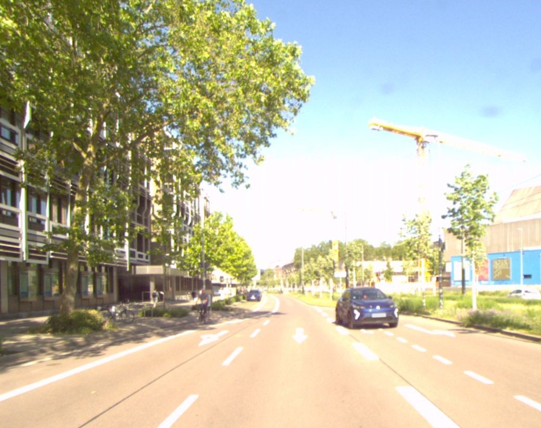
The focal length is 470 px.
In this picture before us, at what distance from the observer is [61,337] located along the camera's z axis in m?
17.2

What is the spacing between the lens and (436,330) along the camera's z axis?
15848 millimetres

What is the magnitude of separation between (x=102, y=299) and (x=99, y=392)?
30085 millimetres

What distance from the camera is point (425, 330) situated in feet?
52.5

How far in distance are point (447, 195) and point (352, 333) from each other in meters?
6.62

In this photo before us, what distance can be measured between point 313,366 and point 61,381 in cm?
508

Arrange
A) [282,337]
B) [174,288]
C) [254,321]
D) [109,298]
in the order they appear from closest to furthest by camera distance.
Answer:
[282,337] < [254,321] < [109,298] < [174,288]

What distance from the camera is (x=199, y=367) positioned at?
10.2 meters

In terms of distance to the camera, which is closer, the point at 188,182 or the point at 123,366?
the point at 123,366

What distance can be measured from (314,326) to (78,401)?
43.1 ft

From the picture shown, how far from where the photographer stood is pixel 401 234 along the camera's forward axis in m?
25.3

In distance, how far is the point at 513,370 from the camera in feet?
27.3

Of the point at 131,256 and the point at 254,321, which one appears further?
the point at 131,256

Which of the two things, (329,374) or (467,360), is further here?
(467,360)

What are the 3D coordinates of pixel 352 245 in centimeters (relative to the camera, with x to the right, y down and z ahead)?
(779, 303, 4355)

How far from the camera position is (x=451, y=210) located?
64.9 ft

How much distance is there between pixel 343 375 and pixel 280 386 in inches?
58.0

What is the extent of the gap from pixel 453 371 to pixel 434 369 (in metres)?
0.39

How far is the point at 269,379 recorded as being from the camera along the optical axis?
841cm

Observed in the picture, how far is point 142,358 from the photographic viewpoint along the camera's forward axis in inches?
475

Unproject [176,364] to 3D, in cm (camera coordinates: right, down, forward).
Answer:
(-216, 350, 1072)

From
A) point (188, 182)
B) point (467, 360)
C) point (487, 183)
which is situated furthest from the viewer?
point (487, 183)

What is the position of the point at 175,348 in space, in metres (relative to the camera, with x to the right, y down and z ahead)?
(-2.83, 4.06, 14.04)
